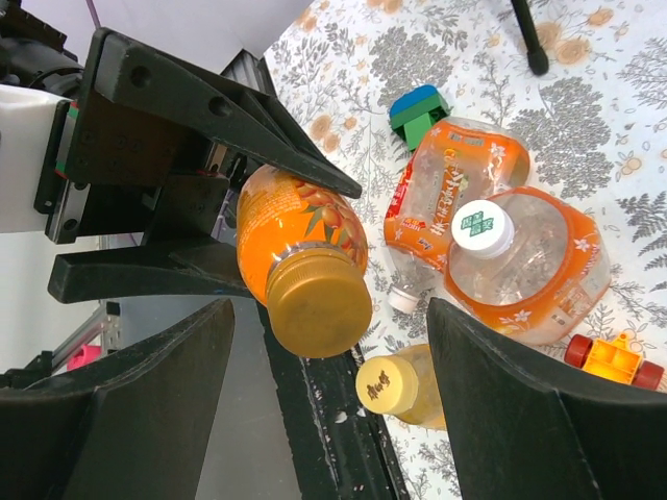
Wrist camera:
(1) Sweeping across the image from its right edge, which of the white cap seen at (483, 228) or the orange bottle seen at (302, 252) would the gripper draw level with first?
Solution: the white cap
(2) To make the white cap seen at (483, 228)'s bounding box enclose the orange bottle seen at (302, 252) as well, do you extend it on the left or right side?
Solution: left
(3) Suppose someone stood far beyond both objects, looking straight back toward the camera. Which would be nearer to them, the yellow cap seen at (318, 299) or the white cap seen at (483, 228)?
Solution: the white cap
